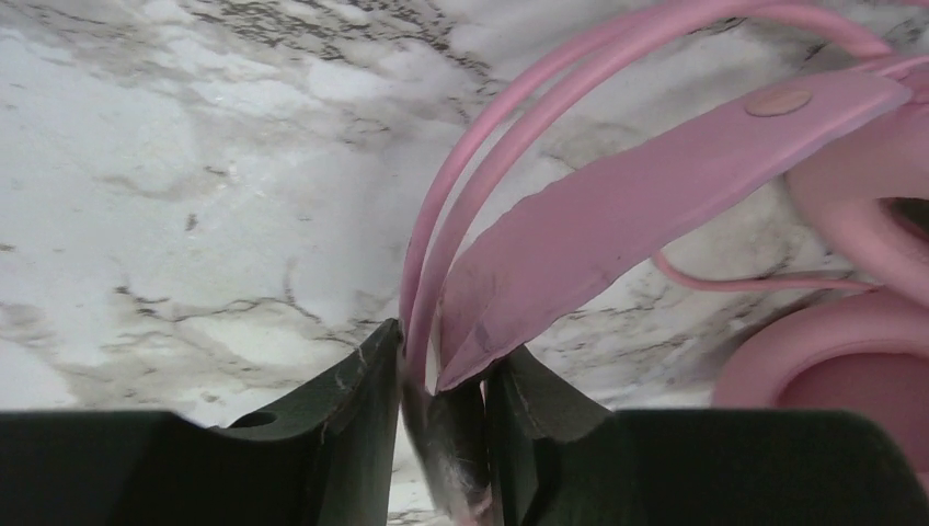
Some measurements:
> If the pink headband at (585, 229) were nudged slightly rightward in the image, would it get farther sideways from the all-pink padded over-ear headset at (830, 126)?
no
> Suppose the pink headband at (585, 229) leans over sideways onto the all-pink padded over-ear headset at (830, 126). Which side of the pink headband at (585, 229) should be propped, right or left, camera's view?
right
